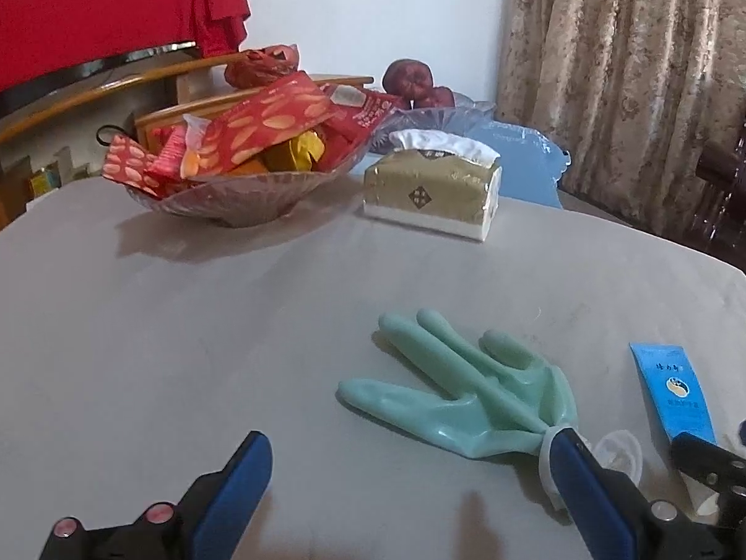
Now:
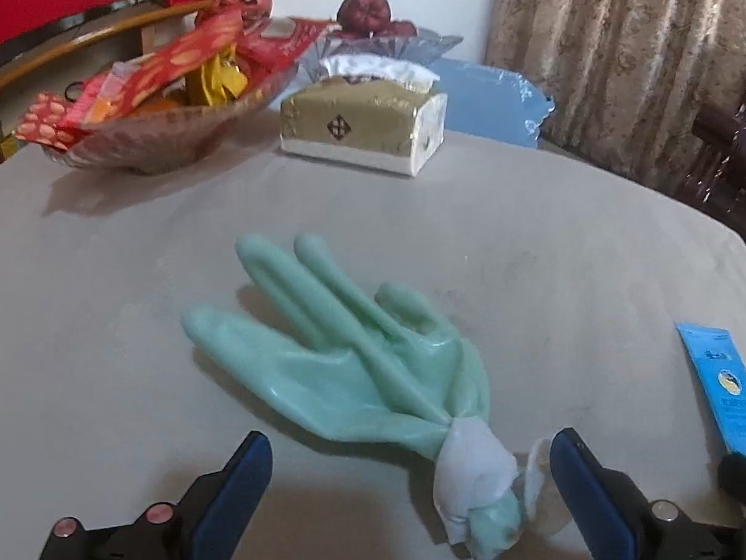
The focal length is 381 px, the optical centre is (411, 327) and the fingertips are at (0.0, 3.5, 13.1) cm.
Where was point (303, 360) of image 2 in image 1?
[445, 408]
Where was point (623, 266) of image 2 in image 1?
[652, 310]
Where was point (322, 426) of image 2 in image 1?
[466, 449]
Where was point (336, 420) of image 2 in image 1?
[474, 444]
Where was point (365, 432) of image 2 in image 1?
[492, 447]
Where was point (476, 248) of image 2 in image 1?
[545, 302]
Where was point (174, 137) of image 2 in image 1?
[276, 196]
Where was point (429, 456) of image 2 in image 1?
[535, 453]
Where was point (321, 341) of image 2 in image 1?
[453, 389]
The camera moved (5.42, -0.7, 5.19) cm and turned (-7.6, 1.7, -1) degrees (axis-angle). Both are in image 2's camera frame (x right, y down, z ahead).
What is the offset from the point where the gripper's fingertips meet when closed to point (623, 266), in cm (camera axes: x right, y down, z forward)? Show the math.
In image 1: (652, 310)
Lens distortion: too large to triangulate
Depth by eye ≈ 22.4 cm
Right of the camera ≈ 14.2 cm
Down from the camera ≈ -4.1 cm
From the fingertips = (right, down, depth) - fingertips = (14.2, -4.1, 22.4) - (0.0, 3.5, 13.1) = (14.2, -7.6, 9.3) cm
Between the fingers? no
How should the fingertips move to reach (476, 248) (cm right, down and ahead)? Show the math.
In image 1: (545, 302)
Lens distortion: too large to triangulate
Depth by eye ≈ 21.6 cm
Right of the camera ≈ 3.8 cm
Down from the camera ≈ -4.6 cm
From the fingertips = (right, down, depth) - fingertips = (3.8, -4.6, 21.6) - (0.0, 3.5, 13.1) = (3.8, -8.1, 8.5) cm
Between the fingers? no
